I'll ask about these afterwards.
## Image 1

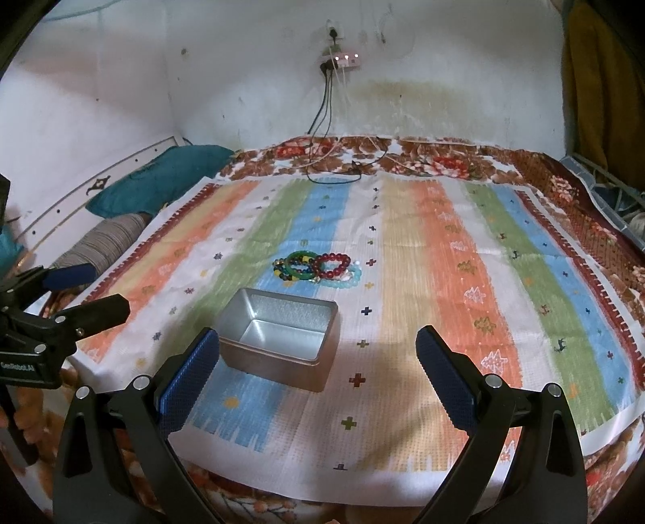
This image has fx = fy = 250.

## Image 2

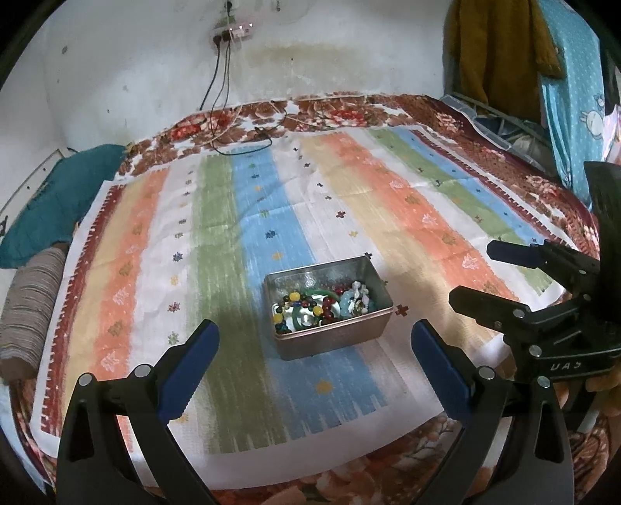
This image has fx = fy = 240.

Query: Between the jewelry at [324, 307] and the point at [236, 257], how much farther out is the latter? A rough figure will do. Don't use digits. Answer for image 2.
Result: eight centimetres
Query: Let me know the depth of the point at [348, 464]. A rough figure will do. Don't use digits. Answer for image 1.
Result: eighteen centimetres
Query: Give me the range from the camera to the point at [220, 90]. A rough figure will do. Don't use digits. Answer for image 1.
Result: ninety-seven centimetres
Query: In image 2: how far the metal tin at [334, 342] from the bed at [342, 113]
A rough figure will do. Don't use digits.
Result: ninety-four centimetres
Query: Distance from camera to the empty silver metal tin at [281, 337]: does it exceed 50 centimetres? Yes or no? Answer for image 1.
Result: no
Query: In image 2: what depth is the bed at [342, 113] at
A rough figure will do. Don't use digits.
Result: eighty-eight centimetres
